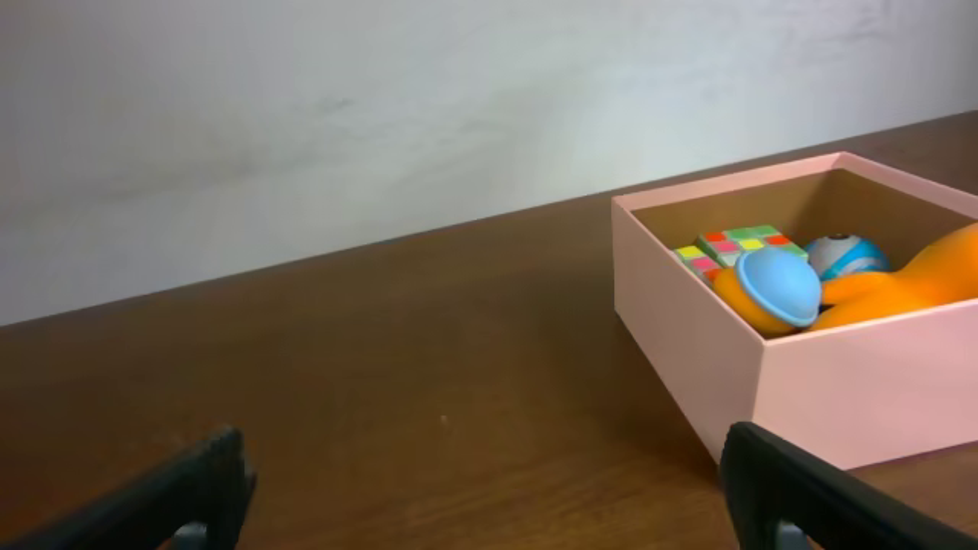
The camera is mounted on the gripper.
<question>Figure out the distance from the fingertips to the blue ball at (844, 254). Reply in plain English.</question>
<answer>Around 0.349 m, I'd say.</answer>
